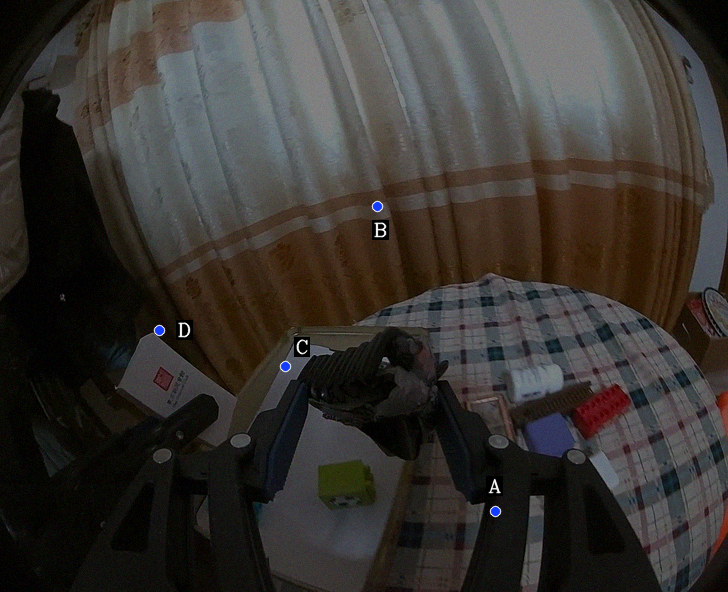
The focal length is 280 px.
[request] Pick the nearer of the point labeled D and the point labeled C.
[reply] the point labeled C
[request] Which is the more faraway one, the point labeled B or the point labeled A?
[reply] the point labeled B
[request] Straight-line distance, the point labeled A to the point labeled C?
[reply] about 34.1 cm
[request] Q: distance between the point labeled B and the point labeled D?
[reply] about 106.2 cm
